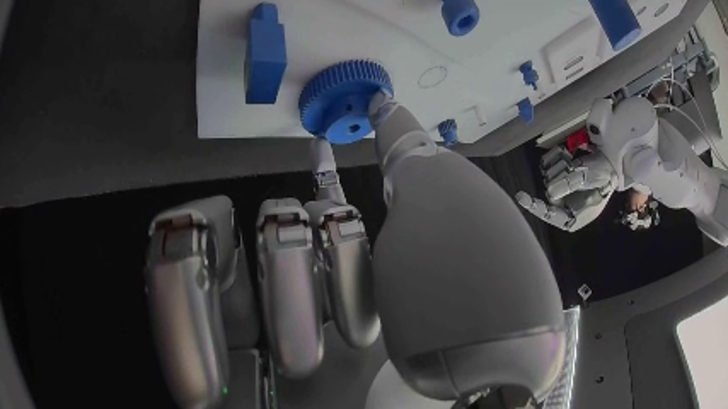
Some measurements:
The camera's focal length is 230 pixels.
Question: Figure out the length of the small blue block at pixel (263, 51).
Answer: 31 mm

Question: I need to know which is nearer the camera, the gear at pixel (345, 97) or the small blue block at pixel (263, 51).
Answer: The small blue block

